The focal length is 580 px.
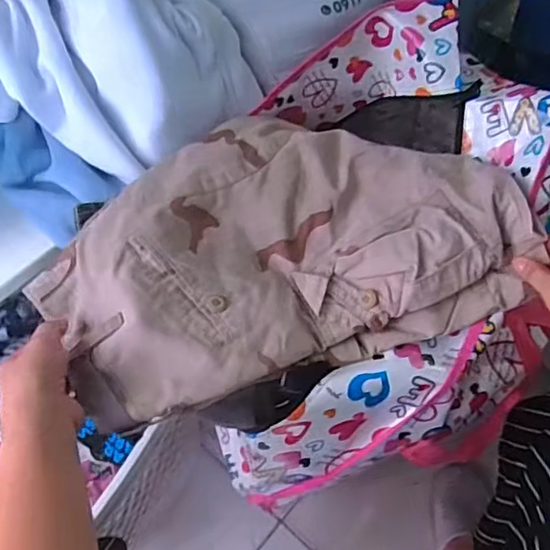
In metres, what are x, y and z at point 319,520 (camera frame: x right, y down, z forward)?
(0.073, 0.395, 0.942)

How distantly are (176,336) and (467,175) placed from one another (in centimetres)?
32.8

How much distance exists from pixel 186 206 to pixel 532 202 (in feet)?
1.109

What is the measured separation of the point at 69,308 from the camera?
22.09 inches

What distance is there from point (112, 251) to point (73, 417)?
15.4cm

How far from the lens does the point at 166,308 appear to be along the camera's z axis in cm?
51.4

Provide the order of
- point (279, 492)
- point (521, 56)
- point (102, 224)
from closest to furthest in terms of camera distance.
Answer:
point (102, 224) < point (279, 492) < point (521, 56)

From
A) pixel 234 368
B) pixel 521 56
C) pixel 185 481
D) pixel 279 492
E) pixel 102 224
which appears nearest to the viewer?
pixel 234 368

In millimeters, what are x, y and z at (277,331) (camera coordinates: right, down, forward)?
(2, 51, 527)

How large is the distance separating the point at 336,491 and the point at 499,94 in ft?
2.169

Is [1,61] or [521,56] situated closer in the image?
[1,61]

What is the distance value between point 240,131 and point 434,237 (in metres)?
0.232

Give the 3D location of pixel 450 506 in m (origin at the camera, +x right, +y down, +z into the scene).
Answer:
(0.282, 0.372, 0.931)

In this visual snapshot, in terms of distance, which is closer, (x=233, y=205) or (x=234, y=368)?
(x=234, y=368)

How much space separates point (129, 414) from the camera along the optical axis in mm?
471

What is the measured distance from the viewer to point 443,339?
0.569 metres

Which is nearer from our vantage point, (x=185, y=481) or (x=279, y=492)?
(x=279, y=492)

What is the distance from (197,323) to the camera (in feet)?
1.689

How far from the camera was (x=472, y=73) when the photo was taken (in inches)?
25.72

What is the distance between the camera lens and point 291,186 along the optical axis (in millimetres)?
592

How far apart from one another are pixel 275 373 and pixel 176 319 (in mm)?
99

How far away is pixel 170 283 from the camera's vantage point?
53.1cm

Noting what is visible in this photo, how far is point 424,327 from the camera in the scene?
55.9 cm
